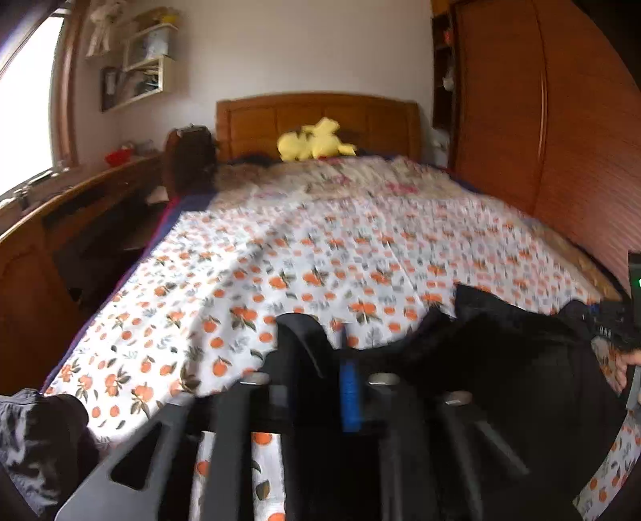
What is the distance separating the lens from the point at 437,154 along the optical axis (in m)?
1.772

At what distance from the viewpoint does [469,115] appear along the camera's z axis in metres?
1.107

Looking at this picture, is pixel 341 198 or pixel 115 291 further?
pixel 341 198

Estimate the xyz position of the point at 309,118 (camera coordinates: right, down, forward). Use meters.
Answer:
(-0.068, -1.039, 1.456)

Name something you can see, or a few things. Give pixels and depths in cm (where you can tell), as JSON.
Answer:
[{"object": "wooden desk", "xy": [48, 224]}, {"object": "large black garment", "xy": [504, 360]}, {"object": "orange-print bedsheet", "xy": [320, 256], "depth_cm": 56.8}]

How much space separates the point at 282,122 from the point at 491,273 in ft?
5.055

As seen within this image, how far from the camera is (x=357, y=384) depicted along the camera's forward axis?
0.248 ft

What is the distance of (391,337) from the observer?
1.200 ft

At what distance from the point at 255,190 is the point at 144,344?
91.0 cm

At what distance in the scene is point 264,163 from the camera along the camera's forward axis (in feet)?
4.589

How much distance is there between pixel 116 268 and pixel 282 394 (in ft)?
3.637

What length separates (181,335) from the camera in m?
0.345

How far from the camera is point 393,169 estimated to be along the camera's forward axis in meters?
1.361

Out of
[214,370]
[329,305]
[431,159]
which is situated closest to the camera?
[214,370]

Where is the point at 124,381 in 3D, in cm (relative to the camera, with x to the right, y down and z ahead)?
(-30.0, 17.3, 26.2)

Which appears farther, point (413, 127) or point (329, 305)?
point (413, 127)

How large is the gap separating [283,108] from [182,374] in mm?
1686

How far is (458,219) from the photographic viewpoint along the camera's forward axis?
2.537 ft
